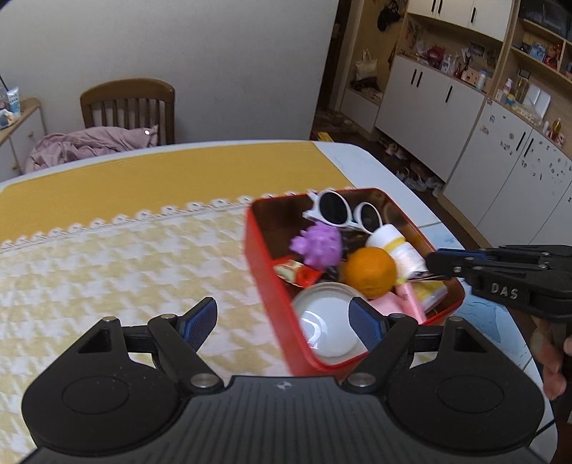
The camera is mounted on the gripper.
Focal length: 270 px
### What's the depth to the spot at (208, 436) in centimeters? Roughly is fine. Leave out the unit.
4

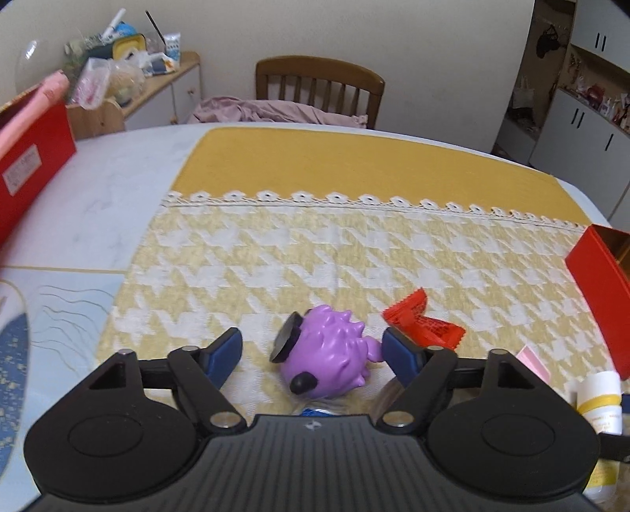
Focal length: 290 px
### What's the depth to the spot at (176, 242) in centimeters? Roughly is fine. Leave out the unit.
24

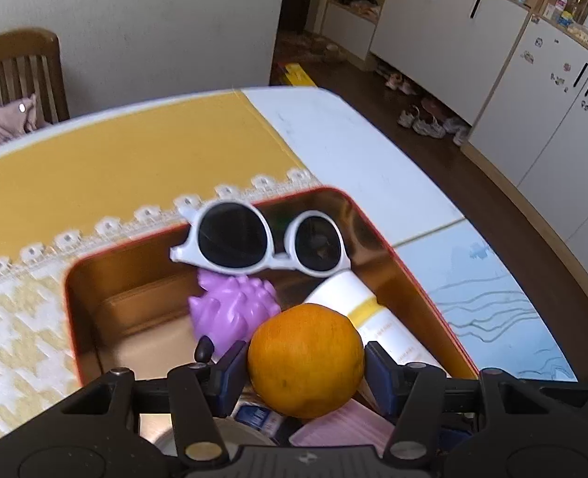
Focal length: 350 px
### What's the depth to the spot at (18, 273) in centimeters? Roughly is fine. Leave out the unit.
21

